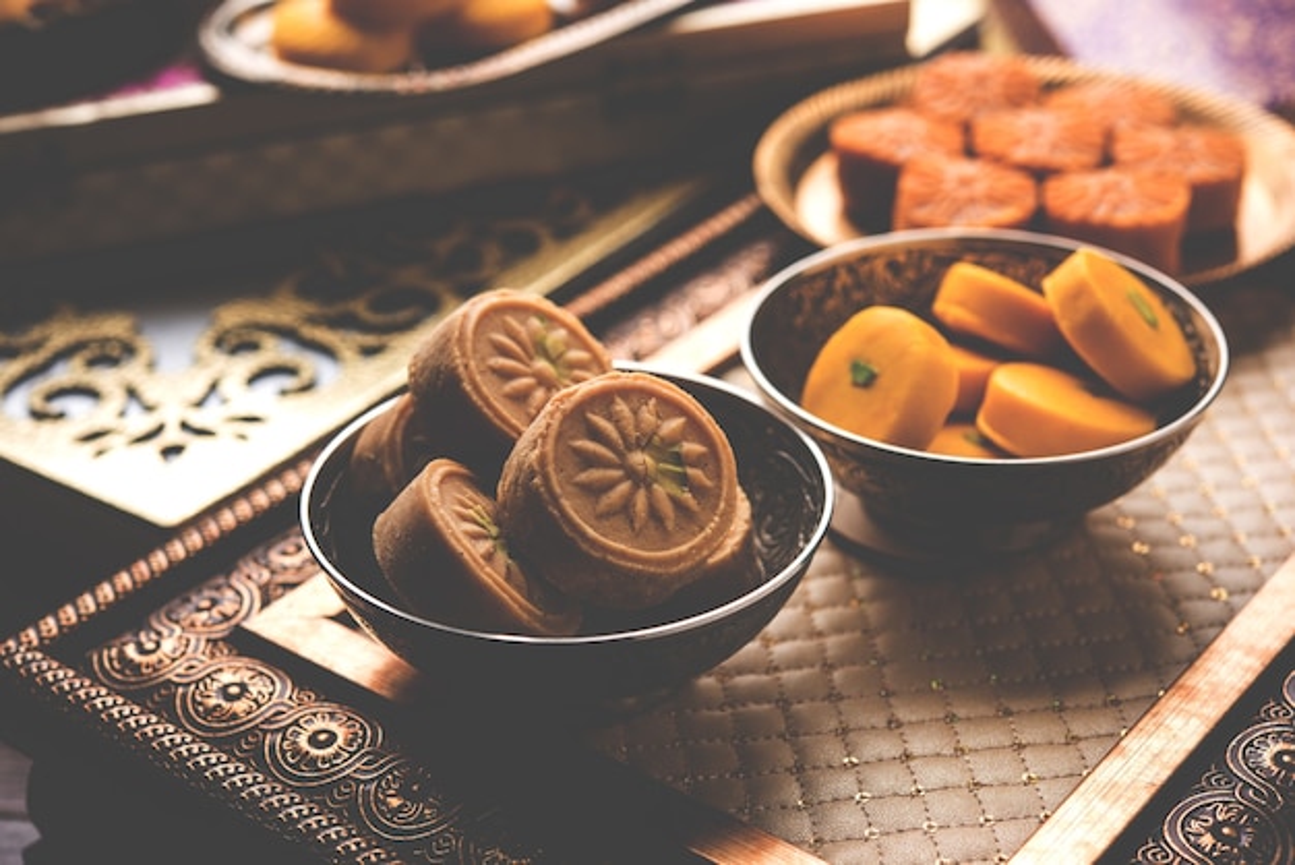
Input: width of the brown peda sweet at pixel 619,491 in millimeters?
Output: 45mm
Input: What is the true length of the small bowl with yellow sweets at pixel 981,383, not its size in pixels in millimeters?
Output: 104mm
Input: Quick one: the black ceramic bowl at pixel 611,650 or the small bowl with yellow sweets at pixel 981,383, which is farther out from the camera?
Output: the small bowl with yellow sweets
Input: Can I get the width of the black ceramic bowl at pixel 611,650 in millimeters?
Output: 91mm
